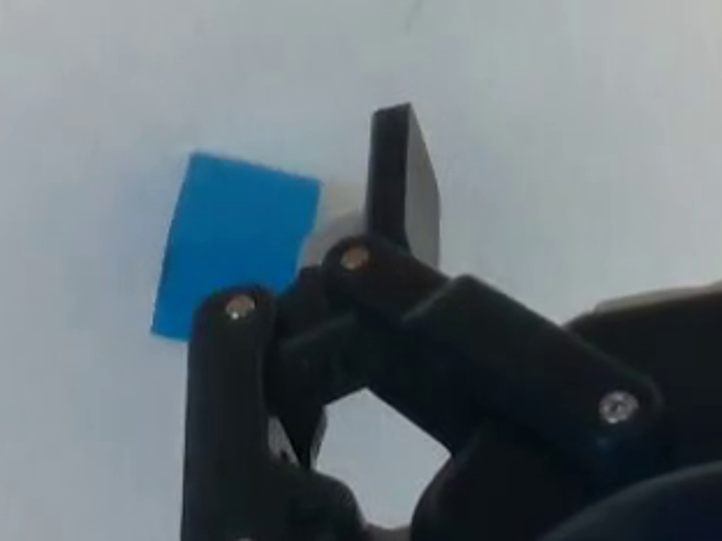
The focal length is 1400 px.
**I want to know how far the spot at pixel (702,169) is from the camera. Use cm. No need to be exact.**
50

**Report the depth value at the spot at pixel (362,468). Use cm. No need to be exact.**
62

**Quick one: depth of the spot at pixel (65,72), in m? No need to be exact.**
0.50

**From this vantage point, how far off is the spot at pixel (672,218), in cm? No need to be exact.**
52

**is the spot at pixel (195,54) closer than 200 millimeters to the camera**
no

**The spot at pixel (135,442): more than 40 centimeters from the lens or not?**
yes

